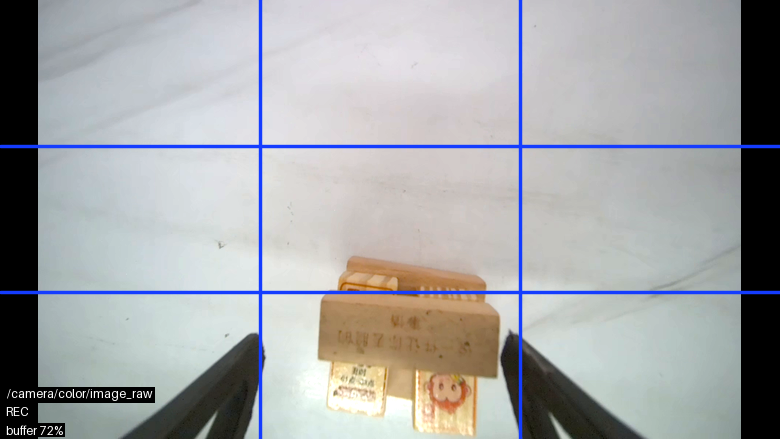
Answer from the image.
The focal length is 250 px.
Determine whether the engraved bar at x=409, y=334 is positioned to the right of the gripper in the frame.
yep

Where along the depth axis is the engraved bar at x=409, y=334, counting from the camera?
0.102 metres

